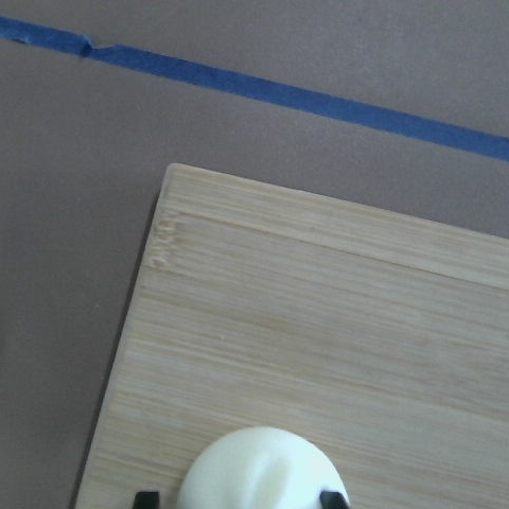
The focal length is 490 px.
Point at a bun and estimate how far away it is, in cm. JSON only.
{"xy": [264, 472], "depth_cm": 15.3}
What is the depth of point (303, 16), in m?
0.217
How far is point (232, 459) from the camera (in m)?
0.158
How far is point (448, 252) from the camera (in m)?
0.183
